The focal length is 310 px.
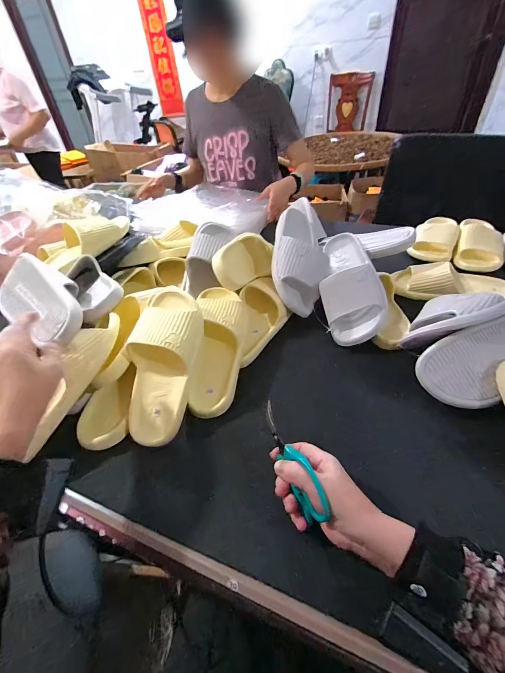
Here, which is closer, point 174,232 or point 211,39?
point 174,232

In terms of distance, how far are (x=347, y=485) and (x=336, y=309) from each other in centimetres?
32.6

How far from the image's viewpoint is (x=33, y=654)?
51.8 centimetres

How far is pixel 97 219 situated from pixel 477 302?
0.803 m

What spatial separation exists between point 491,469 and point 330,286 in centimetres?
36.8

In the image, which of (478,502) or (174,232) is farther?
(174,232)

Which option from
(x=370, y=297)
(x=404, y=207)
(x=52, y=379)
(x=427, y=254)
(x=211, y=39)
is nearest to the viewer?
(x=52, y=379)

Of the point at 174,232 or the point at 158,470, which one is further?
the point at 174,232

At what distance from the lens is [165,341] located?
1.452 ft

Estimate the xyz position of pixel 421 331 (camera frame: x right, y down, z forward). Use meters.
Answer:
(0.282, -0.009, 0.512)

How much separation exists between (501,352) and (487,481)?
0.617 feet

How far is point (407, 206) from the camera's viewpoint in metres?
1.350

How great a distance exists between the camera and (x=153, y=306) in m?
0.497

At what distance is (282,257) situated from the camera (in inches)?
23.95

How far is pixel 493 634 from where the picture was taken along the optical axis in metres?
0.252

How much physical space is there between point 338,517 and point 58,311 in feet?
1.543

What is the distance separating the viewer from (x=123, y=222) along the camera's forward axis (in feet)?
2.369

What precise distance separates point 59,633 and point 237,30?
5.053 ft

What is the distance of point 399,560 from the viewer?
287mm

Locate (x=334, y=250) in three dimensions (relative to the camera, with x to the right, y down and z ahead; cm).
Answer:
(18.3, -19.0, 68.0)

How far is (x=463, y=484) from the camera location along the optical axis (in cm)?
41.8

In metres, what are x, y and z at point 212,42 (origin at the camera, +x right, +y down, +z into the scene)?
(-0.125, -0.924, 0.960)

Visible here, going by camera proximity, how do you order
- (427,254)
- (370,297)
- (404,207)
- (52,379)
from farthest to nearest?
(404,207)
(427,254)
(370,297)
(52,379)
